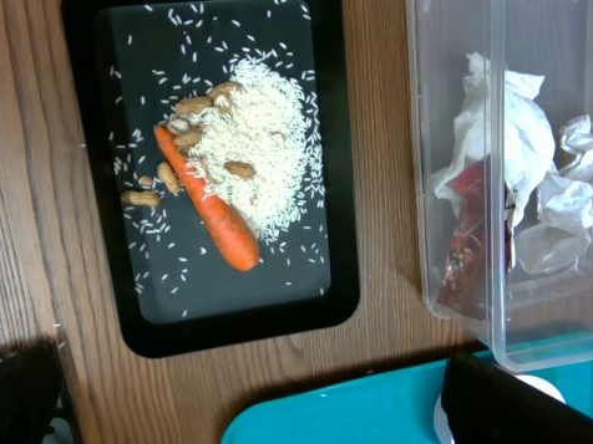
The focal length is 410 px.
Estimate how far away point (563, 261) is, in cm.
34.4
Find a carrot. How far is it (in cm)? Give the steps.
Position in the image: (233, 238)
Edges: (164, 127), (252, 268)
Size in pixels = √((252 - 164)² + (268 - 127)²) = 166 px
Real size ≈ 12.7 cm
Distance = focal length · real size / size in pixels = 410 · 12.7 / 166 = 31.4 cm
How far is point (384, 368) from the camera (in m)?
0.39
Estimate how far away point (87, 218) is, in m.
0.31
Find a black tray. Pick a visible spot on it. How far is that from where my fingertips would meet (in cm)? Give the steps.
Where the fingertips would meet: pixel (249, 368), depth ≈ 9.5 cm
Black tray: pixel (297, 294), depth ≈ 35.5 cm
Forward = object depth - fingertip depth = 35.5 - 9.5 = 26.0 cm
Right of the fingertips ≈ 3.9 cm
Down from the fingertips ≈ 2.7 cm
Straight-line distance = √(forward² + right² + down²) = √(26.0² + 3.9² + 2.7²) = 26.4 cm
